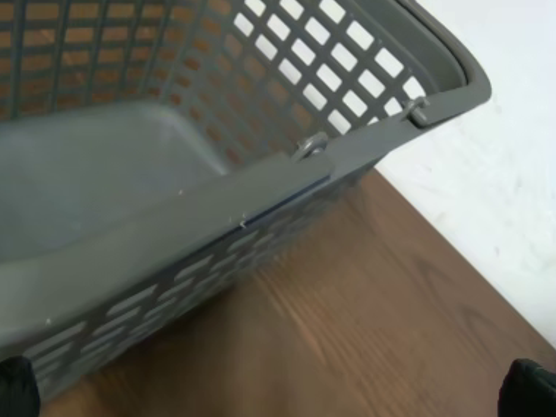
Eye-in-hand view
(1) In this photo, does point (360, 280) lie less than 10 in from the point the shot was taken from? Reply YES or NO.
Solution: NO.
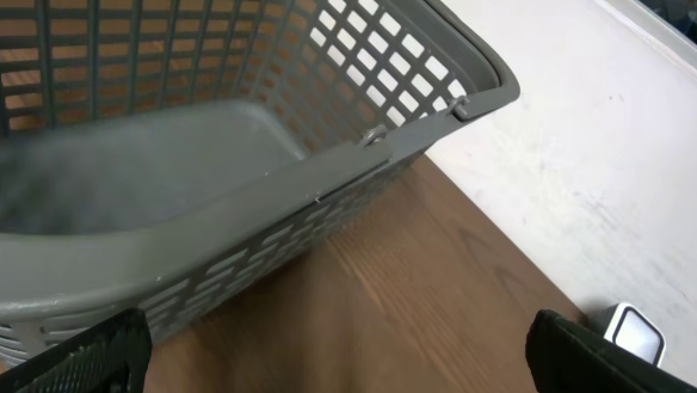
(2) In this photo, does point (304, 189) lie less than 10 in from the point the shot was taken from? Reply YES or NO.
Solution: YES.
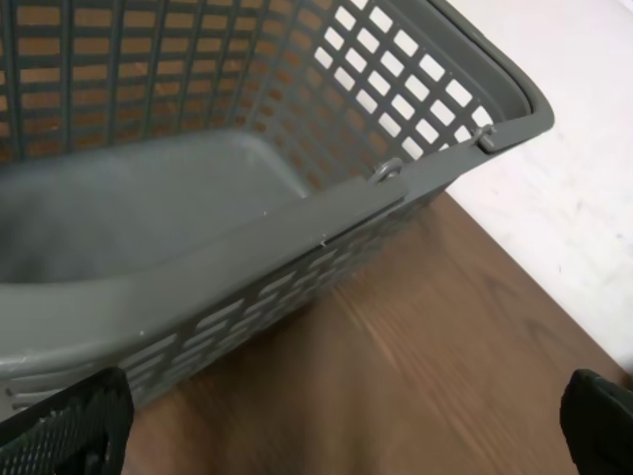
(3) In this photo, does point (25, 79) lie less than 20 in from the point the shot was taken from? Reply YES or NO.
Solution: YES.
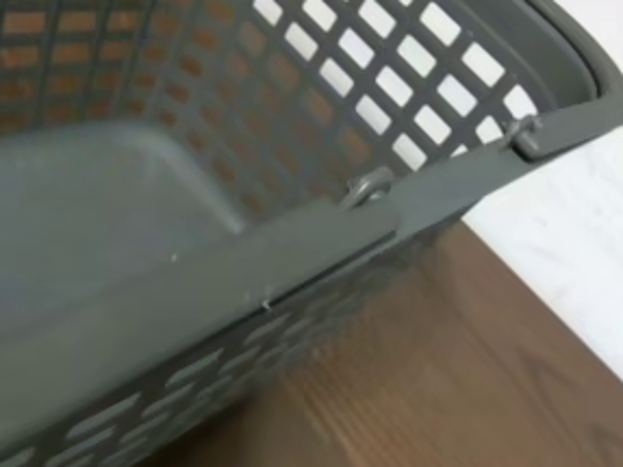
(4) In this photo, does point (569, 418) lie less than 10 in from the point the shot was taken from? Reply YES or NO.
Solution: NO.
